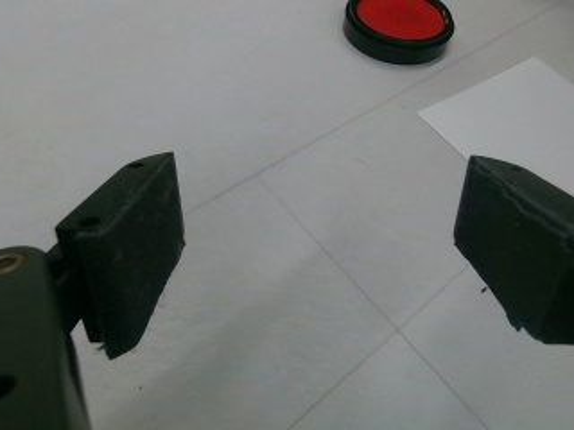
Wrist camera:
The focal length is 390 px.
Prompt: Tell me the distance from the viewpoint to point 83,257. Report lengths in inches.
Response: roughly 2.8 in

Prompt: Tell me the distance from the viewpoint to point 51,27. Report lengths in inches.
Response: roughly 9.2 in

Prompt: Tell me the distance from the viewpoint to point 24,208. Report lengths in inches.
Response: roughly 6.6 in

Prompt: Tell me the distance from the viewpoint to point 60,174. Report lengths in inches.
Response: roughly 7.0 in

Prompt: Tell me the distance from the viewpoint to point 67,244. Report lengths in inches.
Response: roughly 2.9 in

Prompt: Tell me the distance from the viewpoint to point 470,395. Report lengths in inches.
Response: roughly 5.4 in

